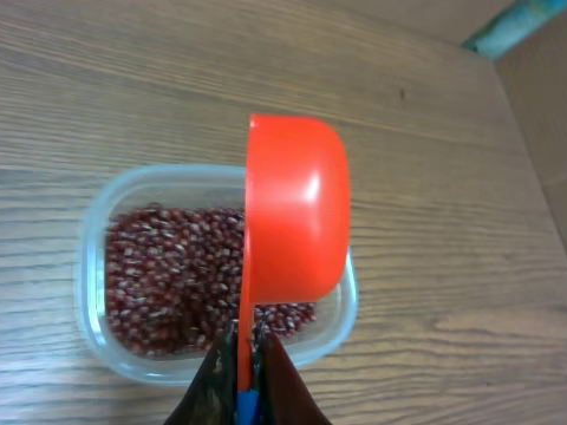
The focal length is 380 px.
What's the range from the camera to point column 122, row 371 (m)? 0.174 m from the camera.
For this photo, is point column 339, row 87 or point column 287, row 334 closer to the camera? Point column 287, row 334 is nearer the lens.
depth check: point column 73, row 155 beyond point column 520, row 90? no
